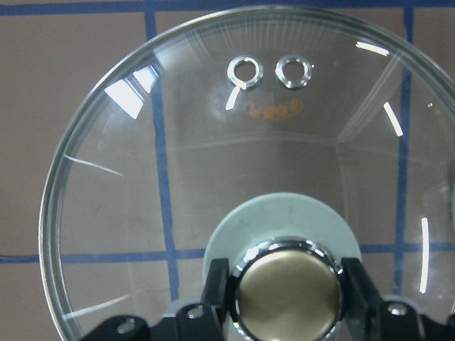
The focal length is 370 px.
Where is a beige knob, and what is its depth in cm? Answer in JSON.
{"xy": [289, 294], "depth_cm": 13.0}
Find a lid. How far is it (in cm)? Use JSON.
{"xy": [171, 142], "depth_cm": 33.5}
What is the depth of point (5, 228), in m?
0.385
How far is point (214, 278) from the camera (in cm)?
13.1
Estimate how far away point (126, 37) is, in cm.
34.8
